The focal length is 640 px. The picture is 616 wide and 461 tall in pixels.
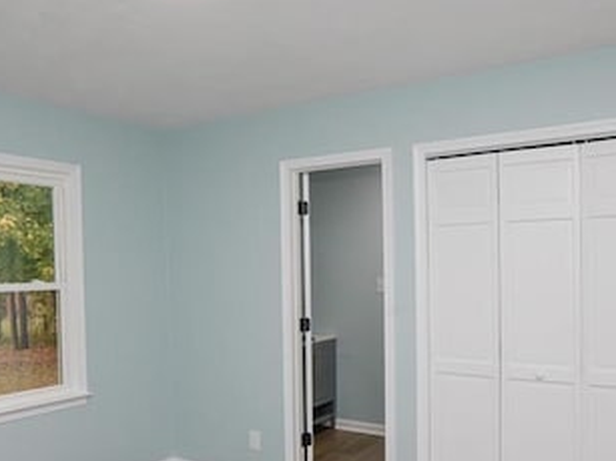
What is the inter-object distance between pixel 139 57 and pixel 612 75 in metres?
2.23

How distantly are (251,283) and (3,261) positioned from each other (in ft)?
5.03

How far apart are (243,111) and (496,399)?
234cm

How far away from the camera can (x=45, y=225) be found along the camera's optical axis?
3.94m

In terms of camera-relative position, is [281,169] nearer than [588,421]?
No

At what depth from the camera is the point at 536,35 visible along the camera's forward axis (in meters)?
2.95

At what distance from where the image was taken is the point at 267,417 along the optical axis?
163 inches

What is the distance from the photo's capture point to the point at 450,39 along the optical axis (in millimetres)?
2974

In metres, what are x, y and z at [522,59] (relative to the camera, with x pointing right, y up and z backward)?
(1.05, 0.83, -3.28)

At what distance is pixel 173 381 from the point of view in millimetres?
4605

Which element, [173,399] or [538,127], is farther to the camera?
[173,399]

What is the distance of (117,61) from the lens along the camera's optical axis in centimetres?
313

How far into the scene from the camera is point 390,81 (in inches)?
142

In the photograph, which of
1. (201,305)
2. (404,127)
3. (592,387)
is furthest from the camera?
(201,305)

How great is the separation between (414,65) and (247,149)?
4.51ft

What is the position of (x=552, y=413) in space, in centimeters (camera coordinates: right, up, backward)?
(123, -93, -322)

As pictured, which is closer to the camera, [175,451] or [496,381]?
[496,381]

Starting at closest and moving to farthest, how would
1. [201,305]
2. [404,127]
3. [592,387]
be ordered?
[592,387]
[404,127]
[201,305]

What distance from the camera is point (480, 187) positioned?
3.46 m

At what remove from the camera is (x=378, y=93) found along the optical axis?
3.78 meters

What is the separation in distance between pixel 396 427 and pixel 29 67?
2756mm

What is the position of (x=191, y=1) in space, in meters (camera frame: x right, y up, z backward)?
(-0.45, 0.86, -2.48)

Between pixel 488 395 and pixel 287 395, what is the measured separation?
4.26 ft
